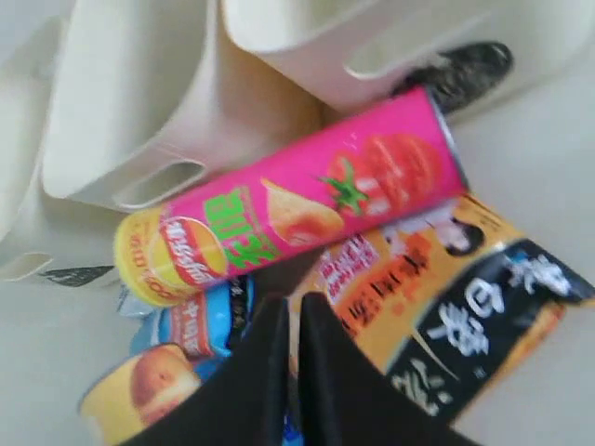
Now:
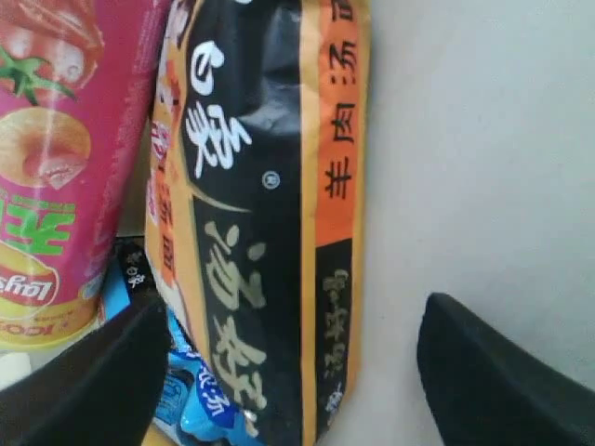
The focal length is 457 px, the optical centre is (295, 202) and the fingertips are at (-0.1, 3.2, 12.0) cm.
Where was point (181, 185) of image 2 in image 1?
[402, 323]
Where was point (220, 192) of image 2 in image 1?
[444, 358]
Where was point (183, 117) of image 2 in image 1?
[439, 299]
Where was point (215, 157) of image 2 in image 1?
[457, 342]
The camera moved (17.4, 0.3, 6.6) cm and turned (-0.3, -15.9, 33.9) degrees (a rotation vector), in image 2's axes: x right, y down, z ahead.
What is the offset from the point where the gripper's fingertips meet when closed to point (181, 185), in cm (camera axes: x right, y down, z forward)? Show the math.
Same point in image 1: (402, 323)
Lens distortion: small
With the camera's turn undone = (402, 323) rotated by (0.3, 15.9, -33.9) degrees = (600, 206)
Disparity in x = 600 - 181 = 419 px
Pixels from centre = 600 - 295 = 305 px
Depth = (focal length * move right - pixels from centre * move ahead) / disparity = (457 * 17.4 - 305 * 6.6) / 419 = (7951.8 - 2013) / 419 = 5938.8 / 419 = 14.2 cm
Right of the camera = (x - centre x) * depth / focal length = (181 - 295) * 14.2 / 457 = -3.5 cm
Down from the camera = (y - centre y) * depth / focal length = (185 - 202) * 14.2 / 457 = -0.5 cm
From the fingertips = (right, down, depth) - fingertips = (-3.5, -0.5, 14.2) - (-0.1, 3.2, 12.0) = (-3.4, -3.7, 2.2) cm
If I closed now, would that point be between the fingertips? no
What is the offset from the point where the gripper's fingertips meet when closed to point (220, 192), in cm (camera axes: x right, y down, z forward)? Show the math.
Same point in image 1: (444, 358)
Lens distortion: small
With the camera's turn undone = (444, 358) rotated by (0.3, 15.9, -33.9) degrees = (672, 213)
Disparity in x = 672 - 220 = 452 px
Pixels from centre = 672 - 295 = 377 px
Depth = (focal length * move right - pixels from centre * move ahead) / disparity = (457 * 17.4 - 377 * 6.6) / 452 = (7951.8 - 2488.2) / 452 = 5463.6 / 452 = 12.1 cm
Right of the camera = (x - centre x) * depth / focal length = (220 - 295) * 12.1 / 457 = -2.0 cm
Down from the camera = (y - centre y) * depth / focal length = (192 - 202) * 12.1 / 457 = -0.3 cm
From the fingertips = (right, down, depth) - fingertips = (-2.0, -0.3, 12.1) - (-0.1, 3.2, 12.0) = (-1.9, -3.5, 0.1) cm
If I closed now, would that point be between the fingertips? no
